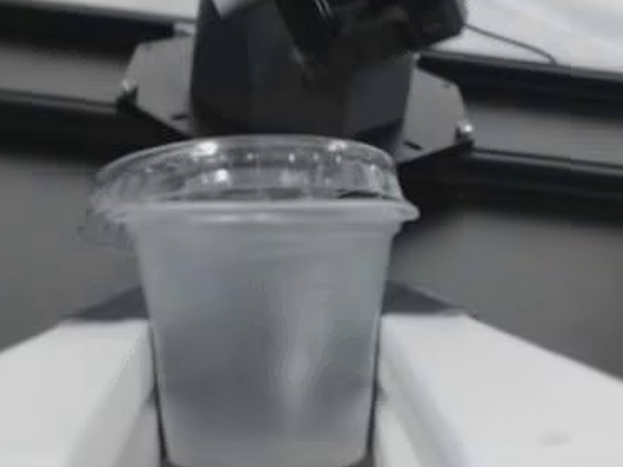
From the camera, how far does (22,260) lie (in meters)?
0.465

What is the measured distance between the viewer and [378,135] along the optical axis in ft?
1.903

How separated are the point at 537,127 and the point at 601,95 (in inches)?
3.40

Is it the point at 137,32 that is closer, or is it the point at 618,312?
the point at 618,312

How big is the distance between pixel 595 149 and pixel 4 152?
34.7 centimetres

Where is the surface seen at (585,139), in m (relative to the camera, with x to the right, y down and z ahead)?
(0.169, -0.058, 0.671)

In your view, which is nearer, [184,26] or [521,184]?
[521,184]

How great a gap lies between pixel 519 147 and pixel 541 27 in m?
0.262

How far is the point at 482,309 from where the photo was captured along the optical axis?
478 millimetres

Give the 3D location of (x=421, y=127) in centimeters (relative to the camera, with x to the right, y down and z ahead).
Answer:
(6.1, -5.9, 59.6)

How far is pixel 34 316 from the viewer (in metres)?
0.430

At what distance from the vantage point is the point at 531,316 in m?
0.479

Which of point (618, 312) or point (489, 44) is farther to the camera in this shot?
point (489, 44)

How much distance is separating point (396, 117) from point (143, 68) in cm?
14.6

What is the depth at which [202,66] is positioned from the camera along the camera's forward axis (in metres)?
0.576

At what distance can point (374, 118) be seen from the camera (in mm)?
581

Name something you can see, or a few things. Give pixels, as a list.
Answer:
- clear snap lid [251,172]

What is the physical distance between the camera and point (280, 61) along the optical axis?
546 millimetres
